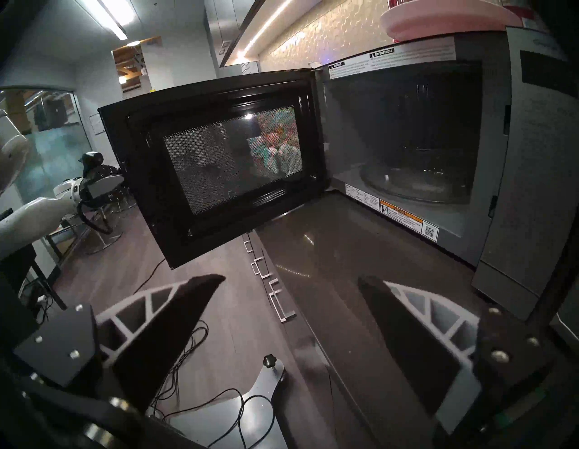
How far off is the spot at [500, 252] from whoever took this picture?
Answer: 19.9 centimetres
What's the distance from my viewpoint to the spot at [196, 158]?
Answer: 38.5 centimetres
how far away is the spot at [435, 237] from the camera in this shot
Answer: 32.8 centimetres
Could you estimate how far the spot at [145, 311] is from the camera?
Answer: 6.8 centimetres
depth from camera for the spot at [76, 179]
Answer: 40.9 centimetres
